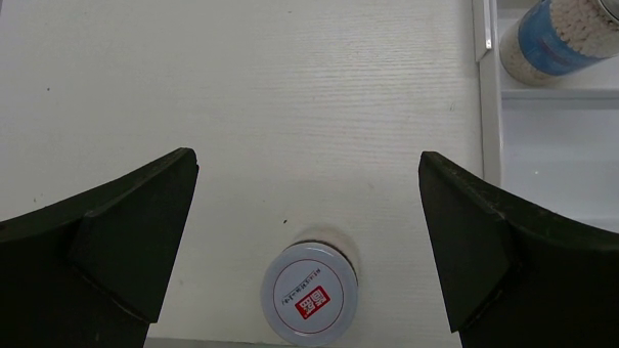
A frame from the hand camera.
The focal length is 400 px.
> How deep is the blue label relative to the fingertips, in the gripper's pointing direction?
12.7 cm
> In this picture, the blue label is left of the gripper or right?
right
> Tell me whether the round white-lidded jar at column 310, row 281 or the white ridged tray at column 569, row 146 is closer to the end effector's fingertips.
the round white-lidded jar
> The whitish silver-lidded cylinder at column 597, row 15 right of the gripper? (yes/no)
yes
